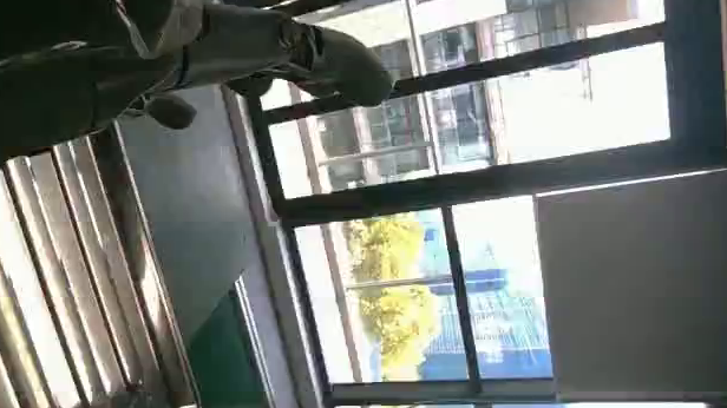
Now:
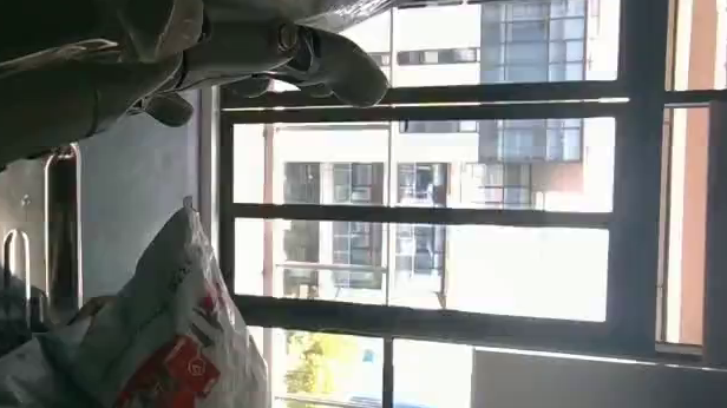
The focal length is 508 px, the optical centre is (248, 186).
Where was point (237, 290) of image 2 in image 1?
[287, 196]
